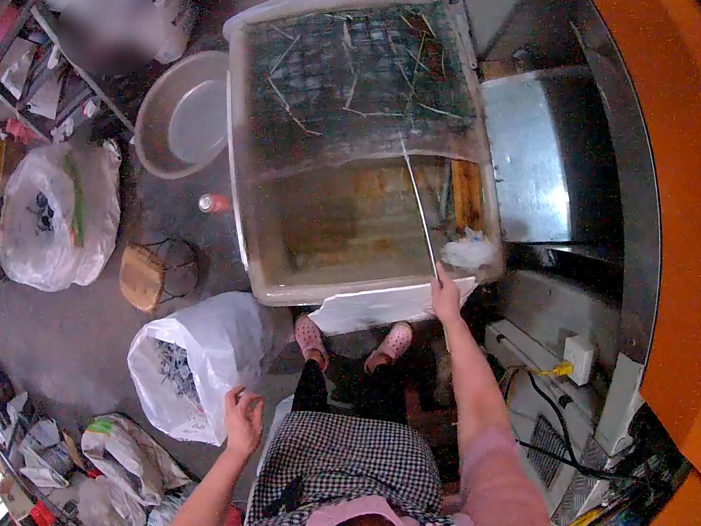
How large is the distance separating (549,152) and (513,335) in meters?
0.569

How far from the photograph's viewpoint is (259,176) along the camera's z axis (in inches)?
34.41

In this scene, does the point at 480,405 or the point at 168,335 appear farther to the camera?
the point at 168,335

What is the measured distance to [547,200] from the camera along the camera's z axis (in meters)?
0.707

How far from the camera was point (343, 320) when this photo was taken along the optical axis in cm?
103.5

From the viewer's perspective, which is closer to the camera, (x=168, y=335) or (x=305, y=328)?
(x=168, y=335)

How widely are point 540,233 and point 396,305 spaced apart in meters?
0.537

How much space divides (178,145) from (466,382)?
1.341 metres

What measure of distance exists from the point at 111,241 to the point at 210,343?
91.2 cm

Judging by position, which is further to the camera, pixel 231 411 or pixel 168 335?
pixel 168 335

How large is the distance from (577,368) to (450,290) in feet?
1.136

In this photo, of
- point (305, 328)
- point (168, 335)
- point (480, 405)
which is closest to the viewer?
point (480, 405)

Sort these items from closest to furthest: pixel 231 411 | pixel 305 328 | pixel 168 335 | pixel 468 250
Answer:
pixel 231 411 < pixel 168 335 < pixel 468 250 < pixel 305 328

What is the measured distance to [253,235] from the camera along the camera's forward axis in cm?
90.4

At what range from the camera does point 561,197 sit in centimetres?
67.4

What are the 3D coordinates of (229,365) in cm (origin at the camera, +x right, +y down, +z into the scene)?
(-31.4, 26.1, 67.7)

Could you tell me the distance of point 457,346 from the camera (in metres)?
0.485

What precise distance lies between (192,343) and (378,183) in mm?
719

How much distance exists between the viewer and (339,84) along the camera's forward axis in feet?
2.702

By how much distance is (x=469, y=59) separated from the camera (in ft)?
2.434

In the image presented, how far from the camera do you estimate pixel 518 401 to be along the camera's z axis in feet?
2.028

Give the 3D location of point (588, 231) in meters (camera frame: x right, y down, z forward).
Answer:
(0.675, -0.102, 0.623)

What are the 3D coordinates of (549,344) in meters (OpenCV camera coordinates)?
(0.523, 0.205, 0.612)
